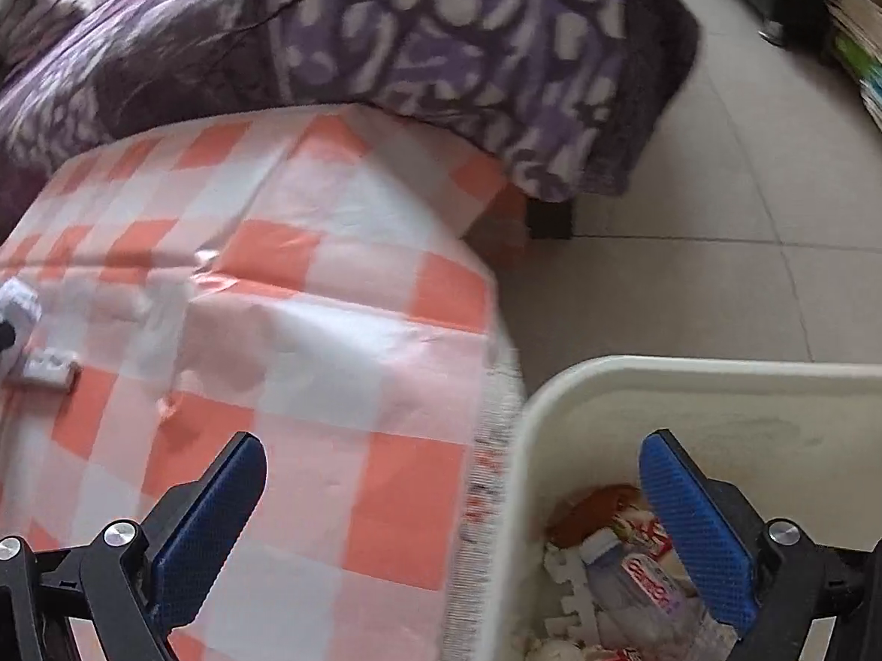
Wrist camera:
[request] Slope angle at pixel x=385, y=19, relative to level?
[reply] 58°
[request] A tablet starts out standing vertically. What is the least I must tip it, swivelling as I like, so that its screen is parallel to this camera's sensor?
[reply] 60°
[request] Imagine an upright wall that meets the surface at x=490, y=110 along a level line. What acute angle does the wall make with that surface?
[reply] 13°
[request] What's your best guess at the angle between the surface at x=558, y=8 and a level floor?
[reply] 49°
